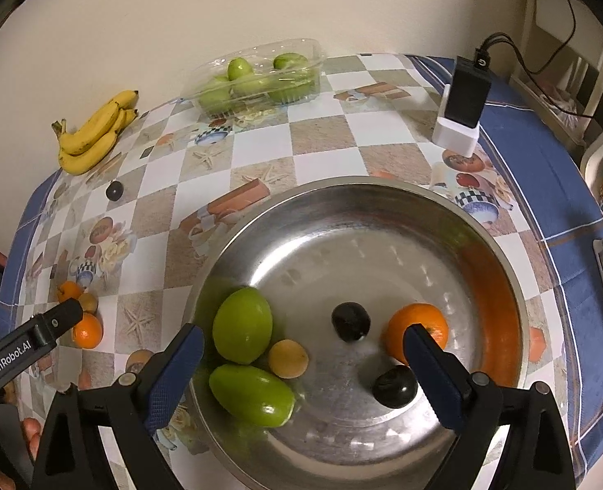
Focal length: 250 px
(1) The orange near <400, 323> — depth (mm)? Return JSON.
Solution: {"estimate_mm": 136}
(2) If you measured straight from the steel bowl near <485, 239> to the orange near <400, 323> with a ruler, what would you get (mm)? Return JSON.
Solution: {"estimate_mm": 89}
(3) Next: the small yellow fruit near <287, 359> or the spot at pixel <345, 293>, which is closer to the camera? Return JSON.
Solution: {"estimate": "small yellow fruit near <287, 359>"}
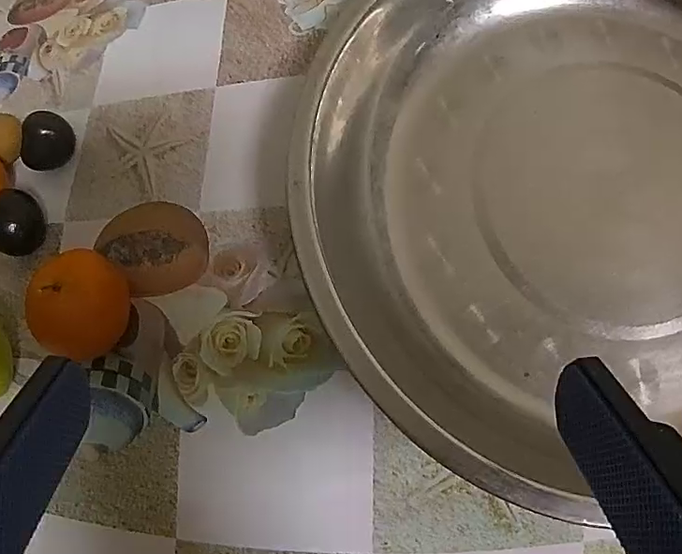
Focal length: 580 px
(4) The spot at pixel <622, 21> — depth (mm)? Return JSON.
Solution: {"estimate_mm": 211}
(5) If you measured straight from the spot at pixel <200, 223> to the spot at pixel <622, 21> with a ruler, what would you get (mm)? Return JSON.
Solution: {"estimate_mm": 199}
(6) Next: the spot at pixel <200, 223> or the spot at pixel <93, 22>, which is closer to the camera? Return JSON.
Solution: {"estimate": "spot at pixel <200, 223>"}
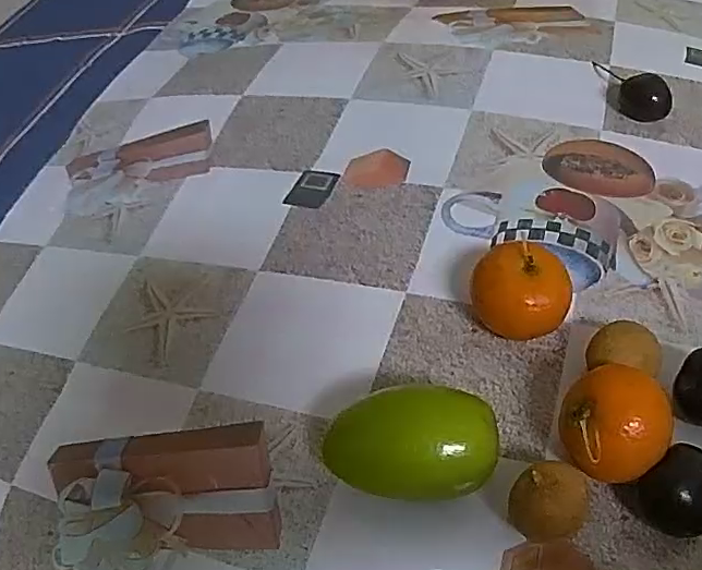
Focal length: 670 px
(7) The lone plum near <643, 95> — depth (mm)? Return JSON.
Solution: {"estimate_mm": 305}
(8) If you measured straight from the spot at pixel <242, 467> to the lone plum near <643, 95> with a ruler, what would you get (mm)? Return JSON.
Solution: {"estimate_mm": 256}
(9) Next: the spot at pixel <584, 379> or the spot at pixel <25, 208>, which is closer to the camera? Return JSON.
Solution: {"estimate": "spot at pixel <584, 379>"}
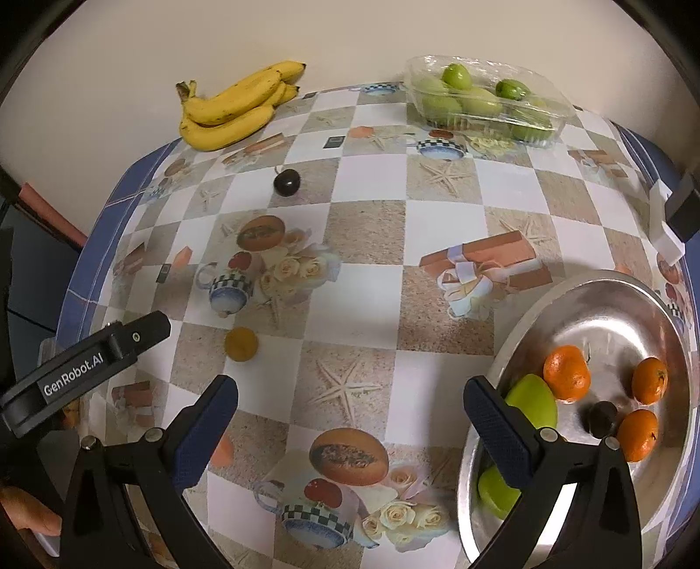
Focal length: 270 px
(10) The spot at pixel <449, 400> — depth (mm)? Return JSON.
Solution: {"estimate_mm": 155}
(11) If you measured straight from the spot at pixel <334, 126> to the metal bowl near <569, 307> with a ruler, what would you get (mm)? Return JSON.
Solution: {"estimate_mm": 307}
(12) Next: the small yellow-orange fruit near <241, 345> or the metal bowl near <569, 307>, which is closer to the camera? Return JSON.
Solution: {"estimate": "metal bowl"}
